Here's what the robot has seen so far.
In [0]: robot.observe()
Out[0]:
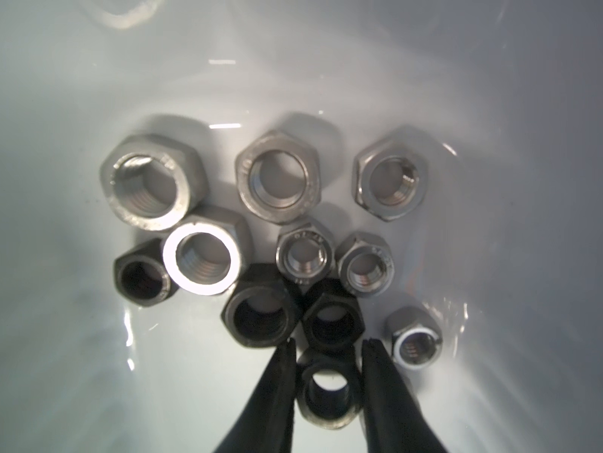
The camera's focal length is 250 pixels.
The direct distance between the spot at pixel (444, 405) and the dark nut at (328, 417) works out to six centimetres.
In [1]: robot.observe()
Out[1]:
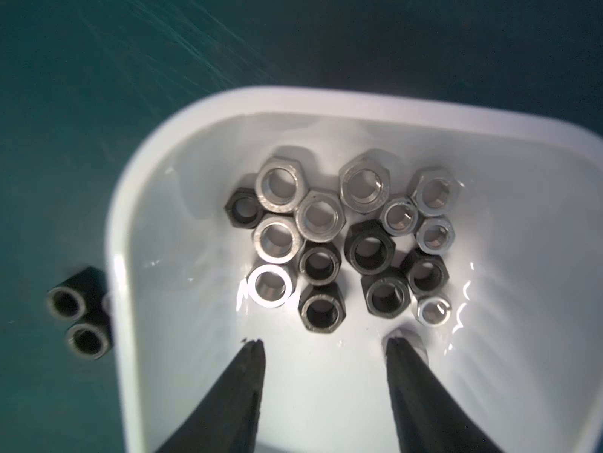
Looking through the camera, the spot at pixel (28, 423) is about nineteen centimetres away.
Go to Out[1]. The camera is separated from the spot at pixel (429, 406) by six centimetres.
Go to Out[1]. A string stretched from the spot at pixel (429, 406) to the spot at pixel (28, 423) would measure twenty-six centimetres.
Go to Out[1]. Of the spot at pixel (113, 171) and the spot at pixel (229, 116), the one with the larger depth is the spot at pixel (113, 171).
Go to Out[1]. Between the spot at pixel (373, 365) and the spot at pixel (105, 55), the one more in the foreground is the spot at pixel (105, 55).
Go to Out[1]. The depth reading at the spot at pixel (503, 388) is thirteen centimetres.
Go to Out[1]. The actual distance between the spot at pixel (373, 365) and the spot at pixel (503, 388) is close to seven centimetres.
